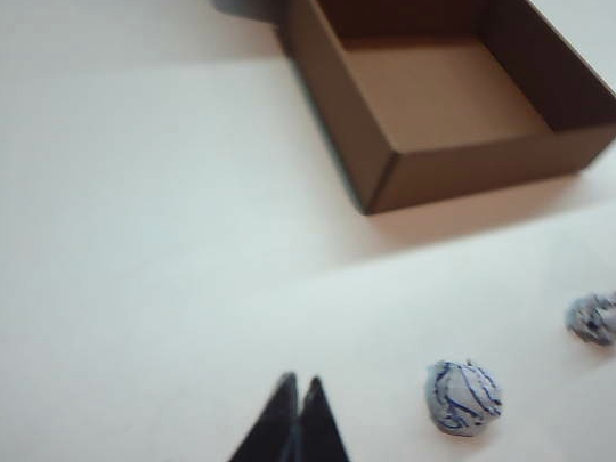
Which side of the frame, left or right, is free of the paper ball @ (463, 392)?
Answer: left
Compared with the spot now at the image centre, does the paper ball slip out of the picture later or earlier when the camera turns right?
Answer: later
